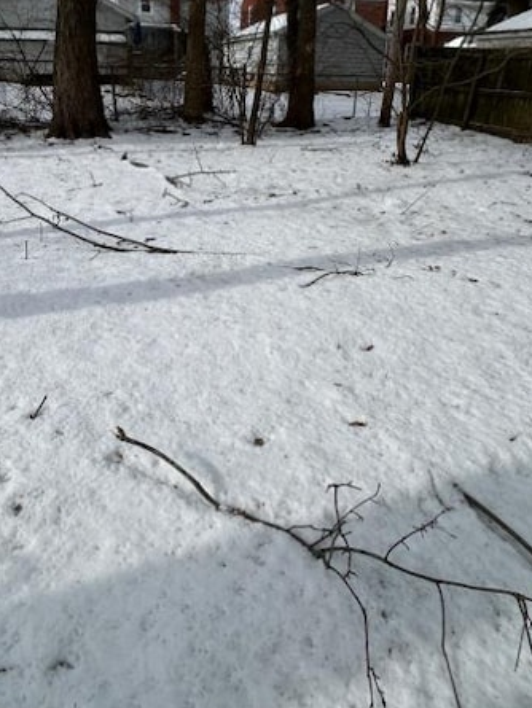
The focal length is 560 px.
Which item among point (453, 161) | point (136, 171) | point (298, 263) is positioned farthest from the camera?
point (453, 161)

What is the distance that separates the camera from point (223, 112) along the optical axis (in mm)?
11212

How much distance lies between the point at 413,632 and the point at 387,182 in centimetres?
533

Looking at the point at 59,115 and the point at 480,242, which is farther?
the point at 59,115

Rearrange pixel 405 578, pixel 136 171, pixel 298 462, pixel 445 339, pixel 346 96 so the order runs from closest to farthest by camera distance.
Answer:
1. pixel 405 578
2. pixel 298 462
3. pixel 445 339
4. pixel 136 171
5. pixel 346 96

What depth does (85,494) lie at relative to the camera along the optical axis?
1.97m

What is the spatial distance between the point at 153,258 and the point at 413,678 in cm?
289

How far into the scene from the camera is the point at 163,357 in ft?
8.94

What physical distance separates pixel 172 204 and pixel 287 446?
3406mm

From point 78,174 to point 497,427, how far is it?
530cm

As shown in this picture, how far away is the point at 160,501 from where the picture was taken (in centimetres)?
197

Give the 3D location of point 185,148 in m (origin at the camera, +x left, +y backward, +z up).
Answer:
(1.19, -7.78, 3.06)

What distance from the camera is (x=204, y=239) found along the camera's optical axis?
4.18 metres

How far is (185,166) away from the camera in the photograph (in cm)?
656

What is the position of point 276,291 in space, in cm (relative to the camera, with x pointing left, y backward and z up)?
(-6, -341, 40)

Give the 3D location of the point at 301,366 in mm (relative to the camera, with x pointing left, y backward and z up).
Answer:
(-162, -2723, -39)

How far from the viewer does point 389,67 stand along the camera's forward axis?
9.17m

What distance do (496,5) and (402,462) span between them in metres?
21.9

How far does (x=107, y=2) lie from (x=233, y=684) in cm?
2958

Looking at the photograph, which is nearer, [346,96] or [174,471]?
[174,471]

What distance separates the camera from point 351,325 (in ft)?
10.1

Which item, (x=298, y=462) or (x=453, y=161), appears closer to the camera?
(x=298, y=462)

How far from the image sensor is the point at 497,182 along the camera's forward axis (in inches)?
253
